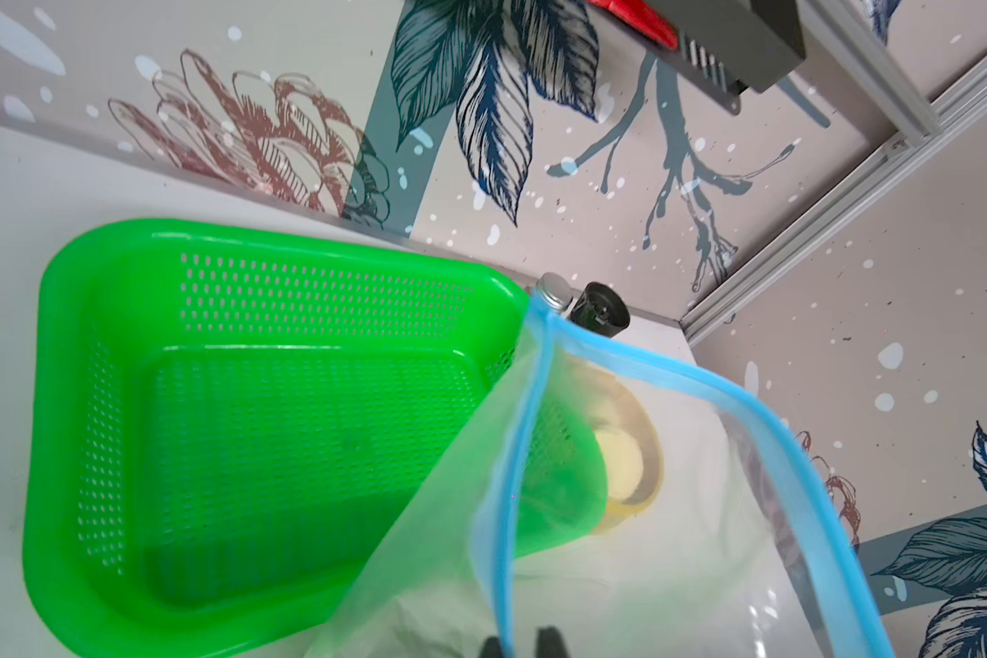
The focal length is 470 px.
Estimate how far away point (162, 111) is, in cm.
45.4
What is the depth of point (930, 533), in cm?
60.4
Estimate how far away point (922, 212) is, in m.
0.647
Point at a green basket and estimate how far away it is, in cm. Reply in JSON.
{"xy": [263, 380], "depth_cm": 39.8}
